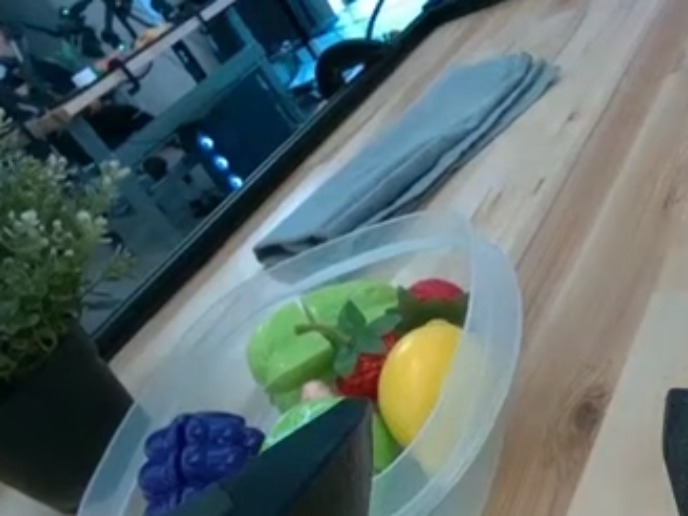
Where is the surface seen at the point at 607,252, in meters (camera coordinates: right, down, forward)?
(0.123, -0.003, 0.304)

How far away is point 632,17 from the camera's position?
0.515 metres

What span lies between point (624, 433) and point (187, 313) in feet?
1.236

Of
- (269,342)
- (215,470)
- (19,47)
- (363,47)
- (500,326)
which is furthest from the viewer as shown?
(19,47)

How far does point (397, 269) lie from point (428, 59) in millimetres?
472

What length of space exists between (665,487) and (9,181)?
12.21 inches

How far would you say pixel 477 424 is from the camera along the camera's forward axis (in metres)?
0.209

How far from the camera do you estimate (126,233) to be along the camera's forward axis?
3.598 metres

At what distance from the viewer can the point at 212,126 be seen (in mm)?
3503

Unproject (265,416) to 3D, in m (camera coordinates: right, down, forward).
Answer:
(-0.038, 0.079, 0.345)

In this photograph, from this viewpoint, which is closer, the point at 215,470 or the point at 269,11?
the point at 215,470

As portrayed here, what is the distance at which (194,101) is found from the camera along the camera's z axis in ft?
11.574

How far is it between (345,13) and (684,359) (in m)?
4.704

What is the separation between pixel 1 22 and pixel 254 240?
12.594 feet

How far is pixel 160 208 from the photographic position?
11.850ft

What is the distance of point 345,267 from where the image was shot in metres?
0.335

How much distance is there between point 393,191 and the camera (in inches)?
18.13

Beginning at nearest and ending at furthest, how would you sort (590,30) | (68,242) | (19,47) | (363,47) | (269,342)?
1. (269,342)
2. (68,242)
3. (590,30)
4. (363,47)
5. (19,47)

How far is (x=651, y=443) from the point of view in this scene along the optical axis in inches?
8.26

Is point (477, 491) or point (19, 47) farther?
point (19, 47)

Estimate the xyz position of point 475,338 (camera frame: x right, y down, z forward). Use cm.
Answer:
(4.6, 2.8, 23.2)

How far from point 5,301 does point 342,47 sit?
1.880ft
